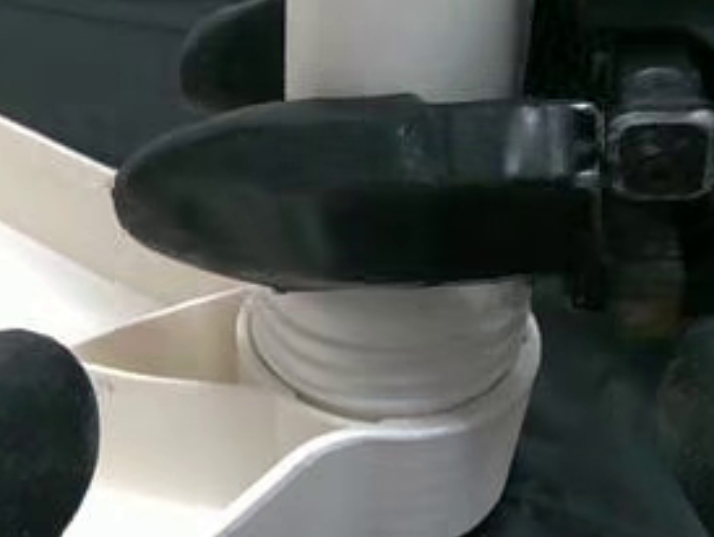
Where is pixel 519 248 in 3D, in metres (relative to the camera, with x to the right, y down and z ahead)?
(0.021, -0.002, 0.140)

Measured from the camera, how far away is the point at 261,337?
177mm

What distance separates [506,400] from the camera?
0.587ft

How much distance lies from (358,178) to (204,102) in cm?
8.6

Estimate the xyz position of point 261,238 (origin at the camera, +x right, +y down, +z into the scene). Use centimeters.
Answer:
(-1.3, -0.4, 14.4)

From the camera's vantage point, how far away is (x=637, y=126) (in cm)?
13.3

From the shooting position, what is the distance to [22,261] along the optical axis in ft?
0.759

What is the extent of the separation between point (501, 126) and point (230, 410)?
0.072 metres

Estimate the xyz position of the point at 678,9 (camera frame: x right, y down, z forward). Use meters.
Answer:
(0.041, -0.033, 0.140)

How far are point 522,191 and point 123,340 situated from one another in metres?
0.084

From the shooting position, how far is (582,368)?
22.8 centimetres

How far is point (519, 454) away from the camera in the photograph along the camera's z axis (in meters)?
0.209

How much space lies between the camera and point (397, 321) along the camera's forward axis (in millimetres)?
162

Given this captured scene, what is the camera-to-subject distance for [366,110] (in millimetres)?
139

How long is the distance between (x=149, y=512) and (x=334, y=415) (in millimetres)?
39

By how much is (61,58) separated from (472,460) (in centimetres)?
20.6

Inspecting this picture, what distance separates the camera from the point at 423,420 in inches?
6.80
